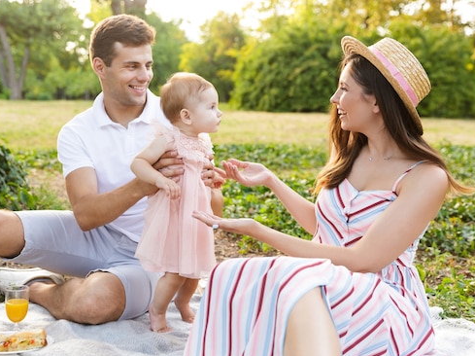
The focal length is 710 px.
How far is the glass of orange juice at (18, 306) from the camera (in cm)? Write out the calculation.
Endpoints: (16, 285), (17, 327)
Real span ≈ 18.0 cm
Apparent span = √((17 - 16)² + (327 - 285)²) = 42 px
Depth = focal length · real span / apparent span = 710 · 18.0 / 42 = 304.3 cm
